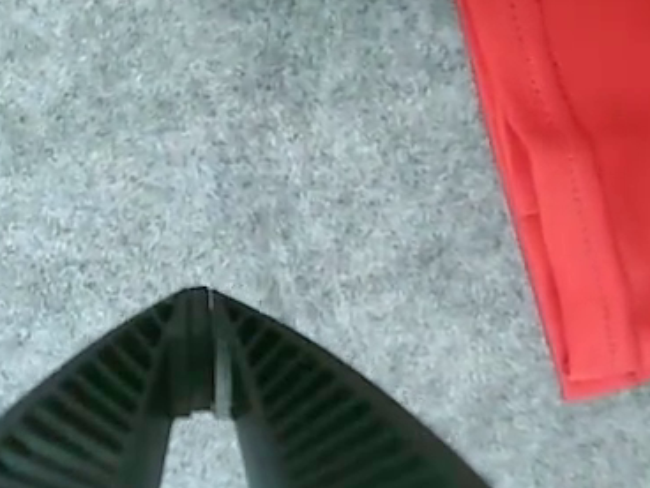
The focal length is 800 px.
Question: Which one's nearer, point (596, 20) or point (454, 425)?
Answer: point (596, 20)

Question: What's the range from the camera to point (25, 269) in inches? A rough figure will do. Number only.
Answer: 9

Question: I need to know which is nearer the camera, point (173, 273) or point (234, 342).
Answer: point (234, 342)

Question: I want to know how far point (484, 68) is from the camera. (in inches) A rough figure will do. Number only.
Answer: 8

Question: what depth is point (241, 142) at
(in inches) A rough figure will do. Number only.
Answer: 8

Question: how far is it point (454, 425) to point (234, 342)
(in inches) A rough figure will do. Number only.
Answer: 5

